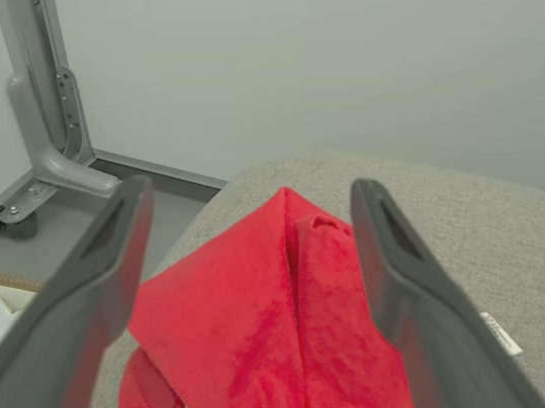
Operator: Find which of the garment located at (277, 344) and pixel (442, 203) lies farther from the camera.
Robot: Pixel (442, 203).
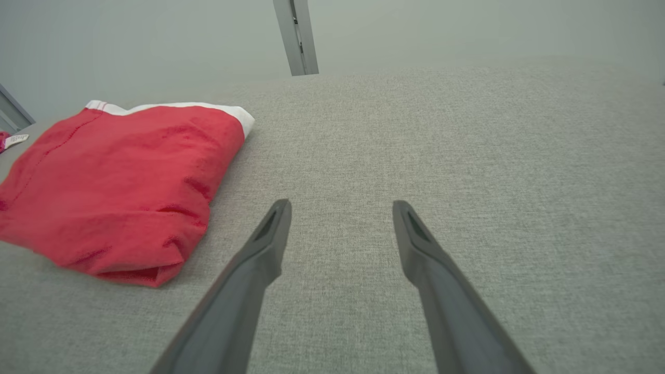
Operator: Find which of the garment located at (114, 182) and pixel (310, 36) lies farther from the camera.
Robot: Pixel (310, 36).
